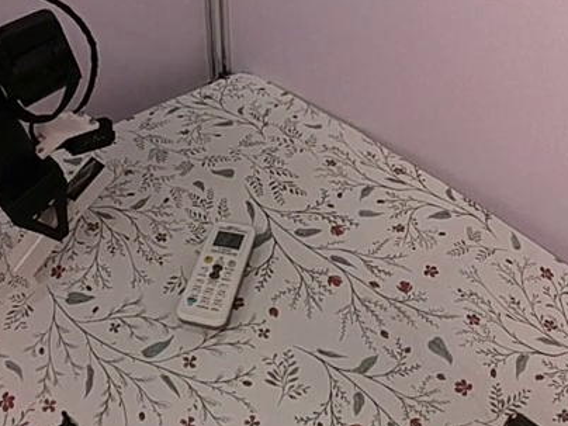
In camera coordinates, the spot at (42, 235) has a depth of 44.7 centimeters.
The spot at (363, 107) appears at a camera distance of 67.9 centimeters.
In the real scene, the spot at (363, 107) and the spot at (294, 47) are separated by 15.2 centimeters, point to point.
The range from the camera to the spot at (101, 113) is 75.6 centimeters.
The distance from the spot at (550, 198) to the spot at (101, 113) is 68.7 centimeters.
